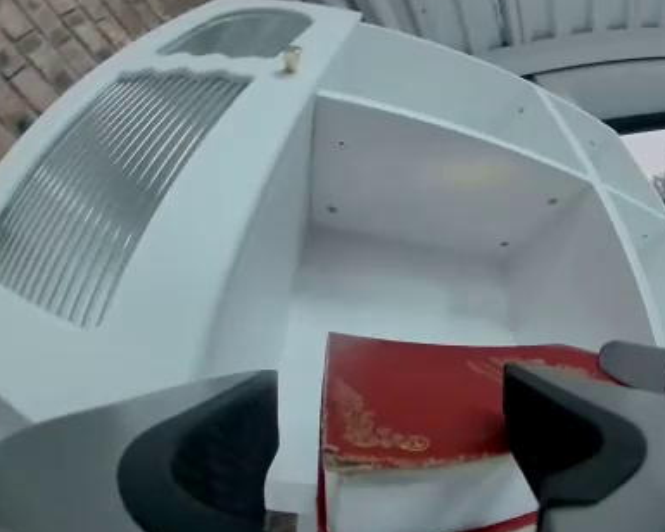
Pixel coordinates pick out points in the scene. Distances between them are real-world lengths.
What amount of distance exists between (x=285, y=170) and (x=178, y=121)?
0.357 feet

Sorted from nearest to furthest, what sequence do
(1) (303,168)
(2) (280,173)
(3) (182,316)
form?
1. (3) (182,316)
2. (2) (280,173)
3. (1) (303,168)

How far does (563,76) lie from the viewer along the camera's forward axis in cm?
84.5

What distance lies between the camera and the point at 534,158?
24.5 centimetres

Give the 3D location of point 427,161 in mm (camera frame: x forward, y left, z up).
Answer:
(294, -115, 131)

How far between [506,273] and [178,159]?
1.764ft

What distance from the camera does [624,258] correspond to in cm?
19.2

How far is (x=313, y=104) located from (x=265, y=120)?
0.262 ft

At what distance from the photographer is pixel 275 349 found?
320 mm

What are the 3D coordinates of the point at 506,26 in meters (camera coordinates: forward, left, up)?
(0.887, -0.889, 1.346)

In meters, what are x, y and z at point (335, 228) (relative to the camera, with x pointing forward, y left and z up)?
(0.463, -0.005, 0.066)

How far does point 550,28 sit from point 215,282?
1924 mm

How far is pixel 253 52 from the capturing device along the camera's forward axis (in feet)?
0.898

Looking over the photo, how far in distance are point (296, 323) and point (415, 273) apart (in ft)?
0.712

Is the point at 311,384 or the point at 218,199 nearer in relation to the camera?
the point at 218,199

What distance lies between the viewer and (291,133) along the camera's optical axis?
201 mm

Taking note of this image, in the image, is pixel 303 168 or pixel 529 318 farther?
pixel 529 318

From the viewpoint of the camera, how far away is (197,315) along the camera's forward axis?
130mm

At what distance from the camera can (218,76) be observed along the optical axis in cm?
23.2

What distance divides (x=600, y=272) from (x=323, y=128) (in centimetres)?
40.2

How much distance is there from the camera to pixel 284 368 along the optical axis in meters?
0.375

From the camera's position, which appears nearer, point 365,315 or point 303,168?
point 303,168

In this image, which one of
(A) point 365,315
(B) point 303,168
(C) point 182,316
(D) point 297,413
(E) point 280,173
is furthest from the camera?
(A) point 365,315
